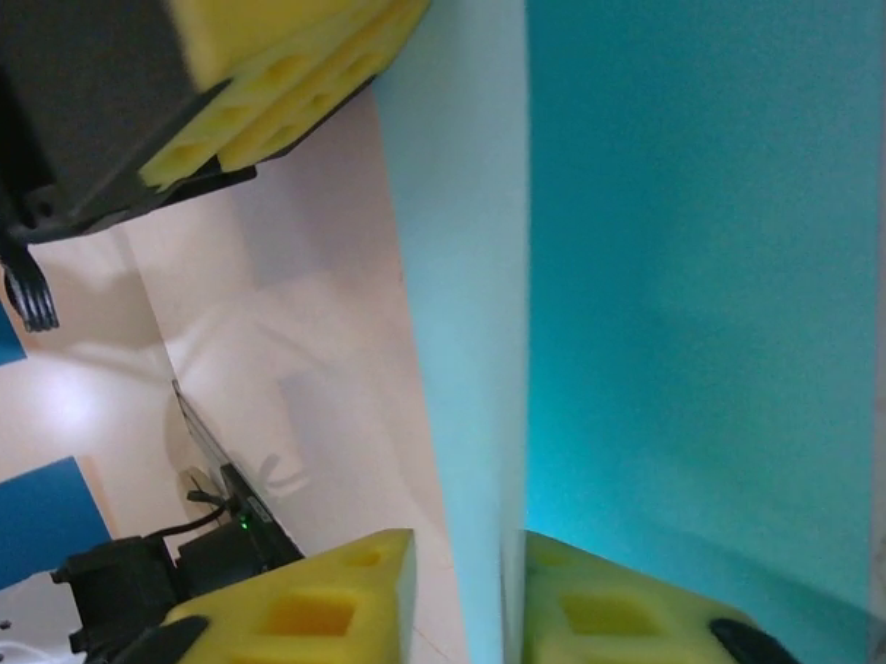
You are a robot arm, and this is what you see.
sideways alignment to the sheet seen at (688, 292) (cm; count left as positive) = -3.2
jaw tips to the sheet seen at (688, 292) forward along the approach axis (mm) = 8
